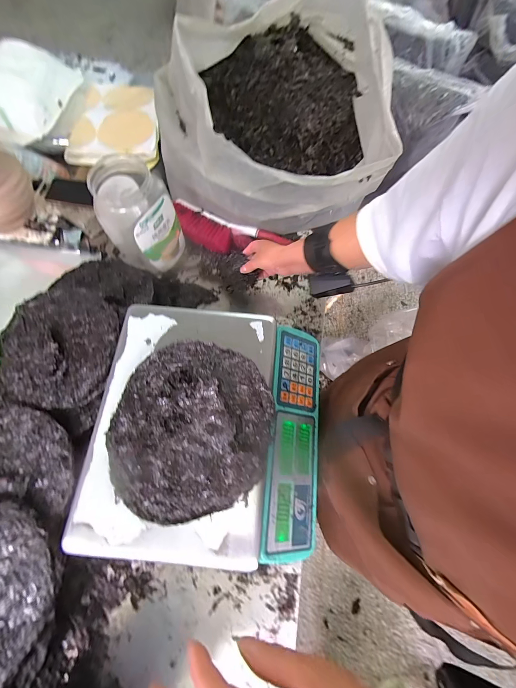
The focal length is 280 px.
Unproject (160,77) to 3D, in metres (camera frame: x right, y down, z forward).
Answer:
(-0.243, -0.662, 0.703)

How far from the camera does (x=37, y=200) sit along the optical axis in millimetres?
742

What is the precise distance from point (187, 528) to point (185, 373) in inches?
7.19

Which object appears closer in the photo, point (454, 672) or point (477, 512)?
point (477, 512)

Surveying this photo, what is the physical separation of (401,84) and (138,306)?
88.4 cm

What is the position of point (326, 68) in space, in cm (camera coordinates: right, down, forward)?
(17.5, -70.6, 72.1)

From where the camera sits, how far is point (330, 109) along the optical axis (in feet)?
2.262

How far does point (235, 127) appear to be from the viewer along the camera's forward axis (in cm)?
68.7

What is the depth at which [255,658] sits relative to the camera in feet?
0.591

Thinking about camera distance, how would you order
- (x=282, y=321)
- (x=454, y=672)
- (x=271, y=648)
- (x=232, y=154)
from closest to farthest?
(x=271, y=648) → (x=454, y=672) → (x=232, y=154) → (x=282, y=321)

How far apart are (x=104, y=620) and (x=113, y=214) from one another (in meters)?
0.699

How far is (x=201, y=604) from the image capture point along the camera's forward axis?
462 mm

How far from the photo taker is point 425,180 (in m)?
0.270

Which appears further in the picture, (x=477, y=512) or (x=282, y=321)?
(x=282, y=321)

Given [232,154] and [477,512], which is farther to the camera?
[232,154]

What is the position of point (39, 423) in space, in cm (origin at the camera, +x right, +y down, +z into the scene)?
(-34.3, 12.5, 44.1)

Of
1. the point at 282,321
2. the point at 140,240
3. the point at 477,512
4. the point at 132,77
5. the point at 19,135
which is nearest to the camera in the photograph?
the point at 477,512

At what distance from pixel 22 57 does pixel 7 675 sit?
1.532m

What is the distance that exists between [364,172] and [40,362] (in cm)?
67.5

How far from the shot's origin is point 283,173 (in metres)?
0.519

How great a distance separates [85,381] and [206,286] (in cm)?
34.7

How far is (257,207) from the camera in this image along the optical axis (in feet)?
2.061

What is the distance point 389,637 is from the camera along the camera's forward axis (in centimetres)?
95.9
